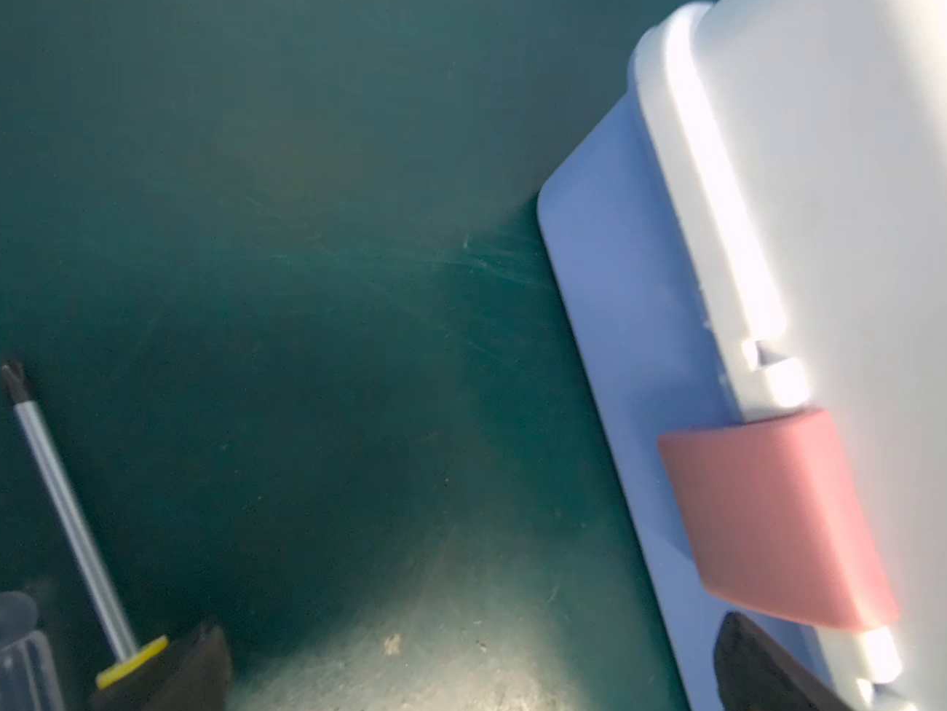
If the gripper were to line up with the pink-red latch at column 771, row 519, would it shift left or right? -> Right
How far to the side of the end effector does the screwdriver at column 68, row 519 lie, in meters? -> 0.095 meters to the left
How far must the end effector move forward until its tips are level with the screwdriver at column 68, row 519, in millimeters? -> 26 millimeters
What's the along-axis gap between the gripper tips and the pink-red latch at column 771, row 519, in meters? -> 0.021 meters
